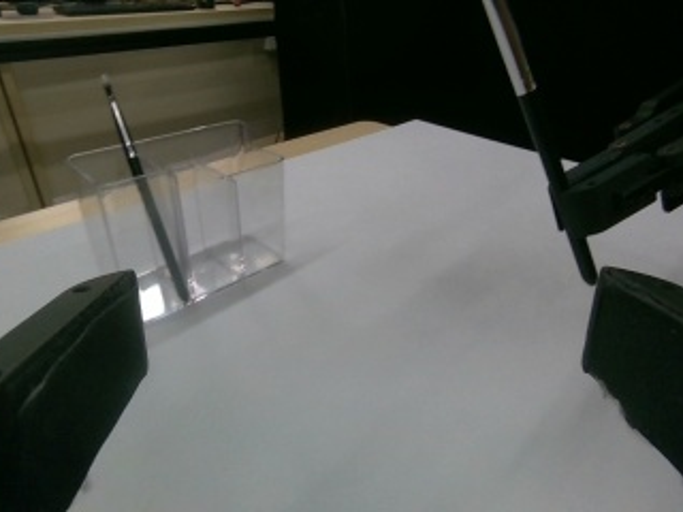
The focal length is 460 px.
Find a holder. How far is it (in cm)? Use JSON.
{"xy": [212, 182], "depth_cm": 29.1}
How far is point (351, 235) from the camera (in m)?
0.408
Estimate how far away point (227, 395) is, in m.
0.255
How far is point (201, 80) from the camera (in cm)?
165.0
